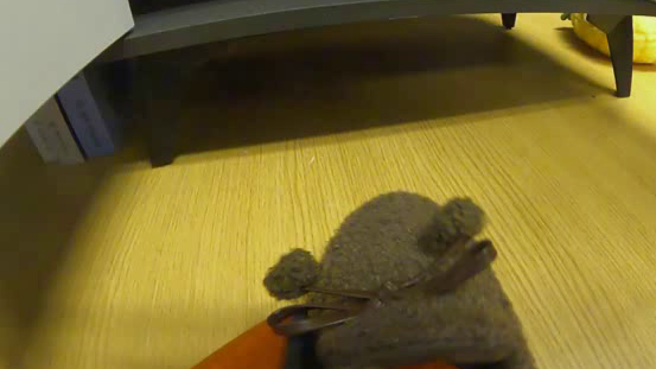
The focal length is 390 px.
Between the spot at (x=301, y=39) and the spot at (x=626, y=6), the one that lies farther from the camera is the spot at (x=301, y=39).
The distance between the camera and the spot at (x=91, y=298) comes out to 21 centimetres.
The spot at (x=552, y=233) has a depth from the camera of 22 centimetres.
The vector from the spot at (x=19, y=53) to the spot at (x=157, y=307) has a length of 17 centimetres.
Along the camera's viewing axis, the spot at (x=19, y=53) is 11 centimetres out.
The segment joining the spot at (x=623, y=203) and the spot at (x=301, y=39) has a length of 48 centimetres.
